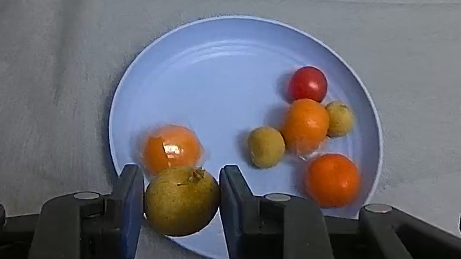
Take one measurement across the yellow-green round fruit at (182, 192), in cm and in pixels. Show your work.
True span ~ 2.1 cm
Endpoints: (182, 166), (182, 235)
Span in the image = 235 - 166 = 69 px
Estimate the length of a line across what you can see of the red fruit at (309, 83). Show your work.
True span ~ 2.9 cm
Endpoints: (289, 83), (327, 84)
Span in the image = sqrt((327 - 289)**2 + (84 - 83)**2) = 38 px
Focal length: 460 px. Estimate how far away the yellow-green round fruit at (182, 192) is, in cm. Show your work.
Depth = focal length * true span / span in the image = 460 * 2.1 / 69 = 14.0 cm
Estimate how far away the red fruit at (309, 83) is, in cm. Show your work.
Depth = focal length * true span / span in the image = 460 * 2.9 / 38 = 35.1 cm
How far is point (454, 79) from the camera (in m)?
0.373
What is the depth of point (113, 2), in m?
0.398
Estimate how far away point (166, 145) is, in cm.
29.1
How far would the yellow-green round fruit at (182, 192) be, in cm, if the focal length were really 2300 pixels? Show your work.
Depth = focal length * true span / span in the image = 2300 * 2.1 / 69 = 70.0 cm
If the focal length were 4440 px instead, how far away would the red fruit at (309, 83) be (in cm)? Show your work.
Depth = focal length * true span / span in the image = 4440 * 2.9 / 38 = 338.8 cm
